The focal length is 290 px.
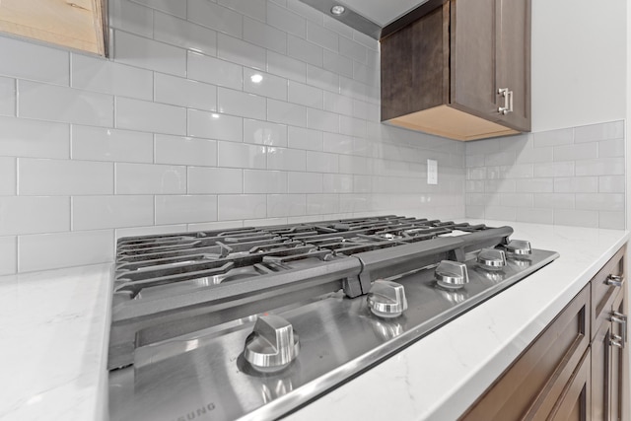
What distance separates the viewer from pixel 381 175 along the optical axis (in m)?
1.42

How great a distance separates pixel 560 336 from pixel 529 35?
1.76m

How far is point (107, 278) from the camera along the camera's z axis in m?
0.63

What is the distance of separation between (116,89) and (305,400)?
33.9 inches

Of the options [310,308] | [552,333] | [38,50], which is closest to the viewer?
[310,308]

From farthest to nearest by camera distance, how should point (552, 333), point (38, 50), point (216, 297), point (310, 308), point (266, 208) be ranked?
point (266, 208)
point (38, 50)
point (552, 333)
point (310, 308)
point (216, 297)

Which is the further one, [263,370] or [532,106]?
[532,106]

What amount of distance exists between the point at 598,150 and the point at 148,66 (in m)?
1.95

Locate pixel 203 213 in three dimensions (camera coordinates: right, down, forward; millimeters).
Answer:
(-343, 9, 902)

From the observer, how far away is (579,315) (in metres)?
0.71

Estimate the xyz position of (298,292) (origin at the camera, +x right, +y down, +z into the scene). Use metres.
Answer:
(-0.02, 0.12, 0.43)

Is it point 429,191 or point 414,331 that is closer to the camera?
point 414,331

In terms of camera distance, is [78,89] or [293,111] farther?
[293,111]

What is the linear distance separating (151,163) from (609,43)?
81.4 inches

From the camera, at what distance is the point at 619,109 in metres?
1.39

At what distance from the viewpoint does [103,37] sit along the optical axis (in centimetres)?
66

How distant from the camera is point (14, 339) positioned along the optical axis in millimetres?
360

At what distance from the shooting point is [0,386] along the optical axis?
27cm

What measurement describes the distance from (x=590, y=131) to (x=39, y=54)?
7.05 feet

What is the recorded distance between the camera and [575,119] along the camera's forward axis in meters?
1.52

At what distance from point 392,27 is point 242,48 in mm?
720

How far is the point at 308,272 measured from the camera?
42cm

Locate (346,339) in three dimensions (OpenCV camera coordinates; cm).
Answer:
(4, 15, 35)
